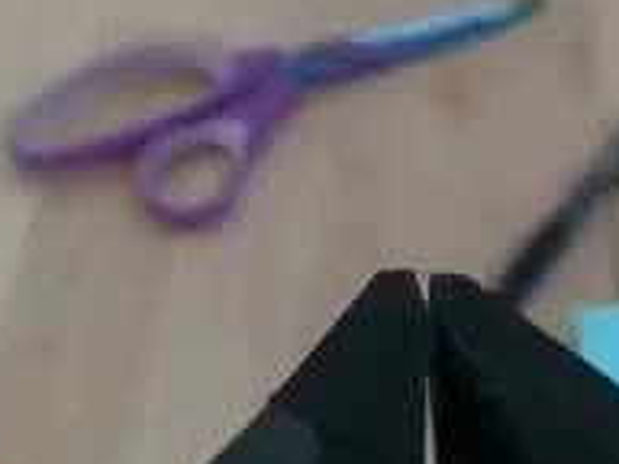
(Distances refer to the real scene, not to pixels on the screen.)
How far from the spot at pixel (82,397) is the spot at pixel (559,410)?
roughly 24.7 centimetres

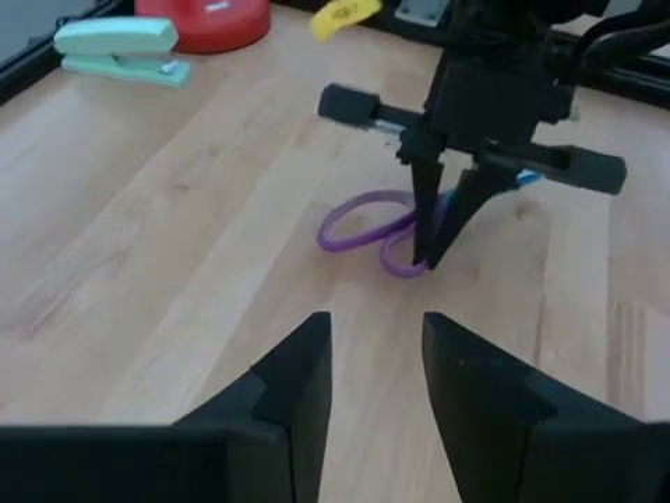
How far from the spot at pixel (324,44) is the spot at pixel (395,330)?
roughly 36.4 centimetres

